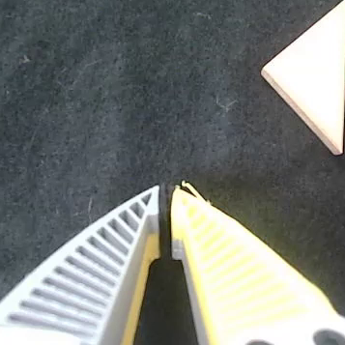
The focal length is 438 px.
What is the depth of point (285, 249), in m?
0.136
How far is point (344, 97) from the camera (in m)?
0.141
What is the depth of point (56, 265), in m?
0.094
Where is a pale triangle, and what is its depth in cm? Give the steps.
Position in the image: (315, 89)
Edge pixels: (261, 74), (344, 76)
Span in pixels = sqrt((344 - 261)^2 + (76 - 74)^2) = 83 px
Actual span: about 2.6 cm
Depth = focal length * actual span / span in pixels = 438 * 2.6 / 83 = 13.7 cm
